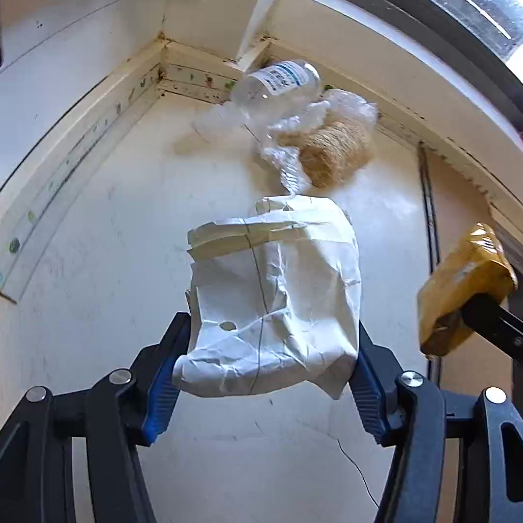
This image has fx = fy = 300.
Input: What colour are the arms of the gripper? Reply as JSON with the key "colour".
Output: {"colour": "black"}
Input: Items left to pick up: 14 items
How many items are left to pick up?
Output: There are 14 items left to pick up.
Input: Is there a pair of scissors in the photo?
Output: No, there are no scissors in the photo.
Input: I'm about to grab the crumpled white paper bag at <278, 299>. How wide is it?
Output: Probably around 0.053 m.
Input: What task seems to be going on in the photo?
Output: A gripper seems to be picking up or moving pieces of litter from a pale surface.
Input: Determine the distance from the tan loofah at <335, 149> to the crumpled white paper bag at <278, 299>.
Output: Looks like 0.177 m.
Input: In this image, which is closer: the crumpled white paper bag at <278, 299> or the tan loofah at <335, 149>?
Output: That would be the crumpled white paper bag.
